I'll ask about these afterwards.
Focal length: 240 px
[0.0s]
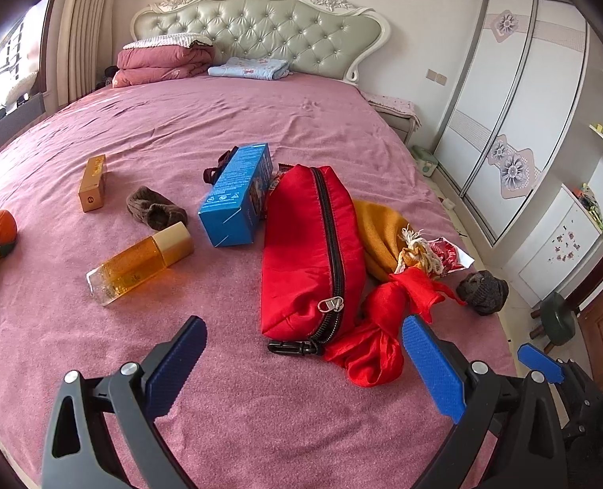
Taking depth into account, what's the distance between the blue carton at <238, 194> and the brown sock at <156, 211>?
0.102 m
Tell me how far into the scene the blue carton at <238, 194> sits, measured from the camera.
0.231 m
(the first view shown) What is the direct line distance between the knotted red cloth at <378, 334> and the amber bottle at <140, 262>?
0.223 m
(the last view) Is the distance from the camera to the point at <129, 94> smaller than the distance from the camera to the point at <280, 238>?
no
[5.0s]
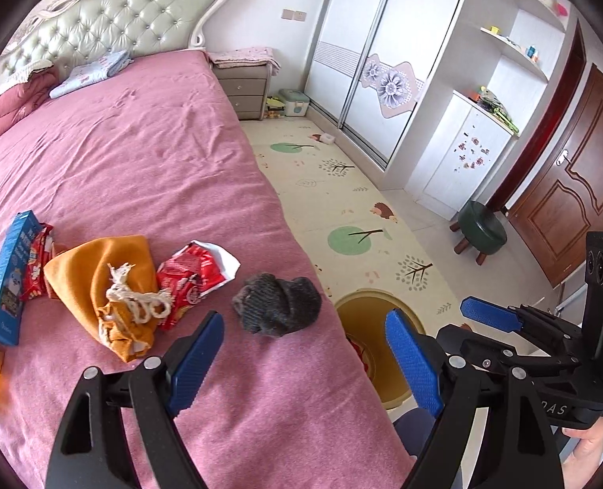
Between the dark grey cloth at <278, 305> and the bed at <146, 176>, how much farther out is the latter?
0.126 m
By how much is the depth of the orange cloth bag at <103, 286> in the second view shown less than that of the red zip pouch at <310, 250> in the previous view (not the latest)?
0.079 m
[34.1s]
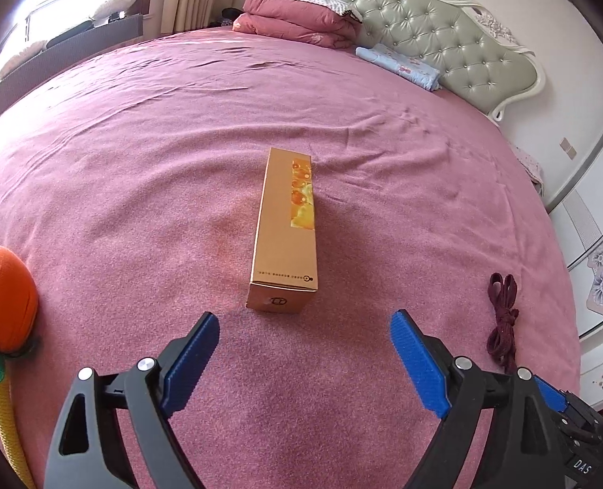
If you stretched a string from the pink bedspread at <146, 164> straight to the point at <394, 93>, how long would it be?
0.705 m
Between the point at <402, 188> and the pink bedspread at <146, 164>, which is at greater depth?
the point at <402, 188>
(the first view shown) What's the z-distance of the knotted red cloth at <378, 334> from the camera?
0.178 m
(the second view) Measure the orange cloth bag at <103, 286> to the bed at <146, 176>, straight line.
0.220 m
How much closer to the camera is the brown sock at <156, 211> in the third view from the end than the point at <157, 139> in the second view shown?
0.136 m
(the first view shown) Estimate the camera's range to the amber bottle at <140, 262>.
0.195 m
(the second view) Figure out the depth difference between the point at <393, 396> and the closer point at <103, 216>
0.214 m
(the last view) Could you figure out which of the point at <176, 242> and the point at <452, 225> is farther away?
the point at <452, 225>
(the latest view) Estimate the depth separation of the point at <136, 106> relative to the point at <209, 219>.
0.088 m
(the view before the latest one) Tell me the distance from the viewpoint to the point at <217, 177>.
0.334 m
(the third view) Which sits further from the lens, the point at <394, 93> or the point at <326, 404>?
the point at <394, 93>
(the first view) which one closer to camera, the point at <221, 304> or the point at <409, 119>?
the point at <221, 304>
